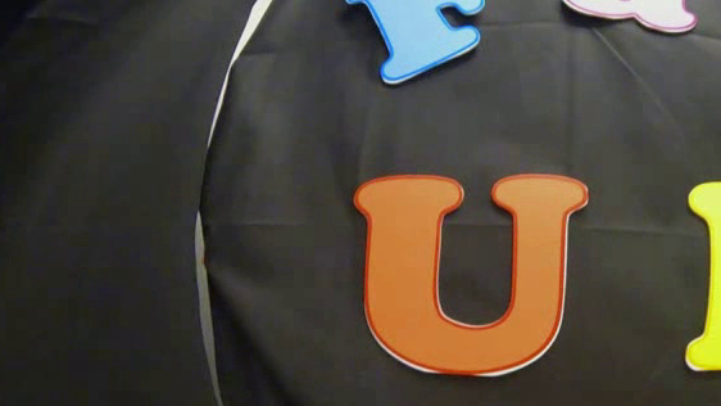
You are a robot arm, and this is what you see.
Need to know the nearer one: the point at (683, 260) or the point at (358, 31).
point at (683, 260)
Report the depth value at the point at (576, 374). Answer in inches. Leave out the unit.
16.6
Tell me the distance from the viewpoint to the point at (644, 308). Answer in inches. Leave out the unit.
16.1
